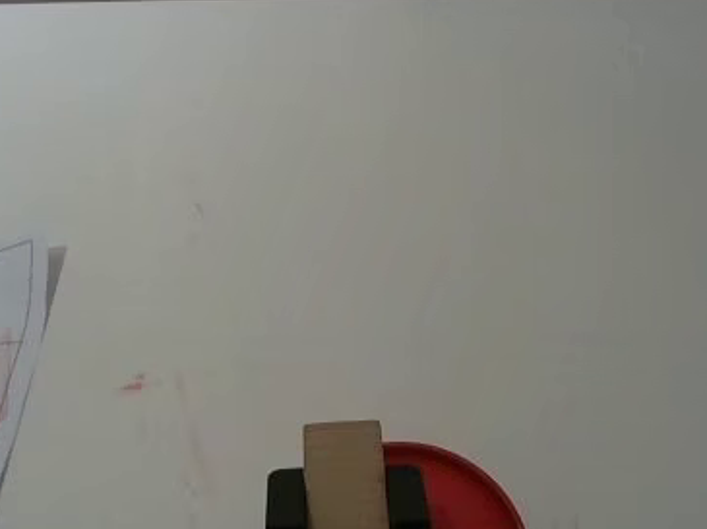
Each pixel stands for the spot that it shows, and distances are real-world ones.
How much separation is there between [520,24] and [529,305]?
14.3cm

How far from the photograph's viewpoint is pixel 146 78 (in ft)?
1.077

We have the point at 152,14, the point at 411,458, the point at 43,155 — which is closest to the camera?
the point at 411,458

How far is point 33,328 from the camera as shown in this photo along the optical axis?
0.831ft

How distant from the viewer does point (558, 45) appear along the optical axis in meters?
0.319

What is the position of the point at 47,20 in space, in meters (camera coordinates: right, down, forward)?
(-0.146, -0.116, 0.362)

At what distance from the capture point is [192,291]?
0.258 meters

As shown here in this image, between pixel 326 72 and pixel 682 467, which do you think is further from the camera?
pixel 326 72

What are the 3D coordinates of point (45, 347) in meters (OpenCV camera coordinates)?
(-0.102, 0.028, 0.249)

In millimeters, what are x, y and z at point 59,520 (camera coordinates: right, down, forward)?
(-84, 73, 210)

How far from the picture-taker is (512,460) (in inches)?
8.40

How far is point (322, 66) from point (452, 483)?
19.4 cm

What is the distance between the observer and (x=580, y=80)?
30.5 cm

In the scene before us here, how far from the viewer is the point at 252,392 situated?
23.2 cm

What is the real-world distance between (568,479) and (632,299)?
6.6 cm

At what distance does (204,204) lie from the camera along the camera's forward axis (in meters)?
0.281

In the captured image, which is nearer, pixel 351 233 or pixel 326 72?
pixel 351 233

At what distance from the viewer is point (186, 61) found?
1.092 feet

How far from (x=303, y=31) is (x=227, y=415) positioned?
18.5cm

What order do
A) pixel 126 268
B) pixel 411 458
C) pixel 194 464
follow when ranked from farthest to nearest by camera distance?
pixel 126 268, pixel 194 464, pixel 411 458

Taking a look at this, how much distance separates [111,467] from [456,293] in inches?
4.72

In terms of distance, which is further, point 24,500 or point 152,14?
point 152,14

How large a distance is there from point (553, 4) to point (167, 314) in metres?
0.214
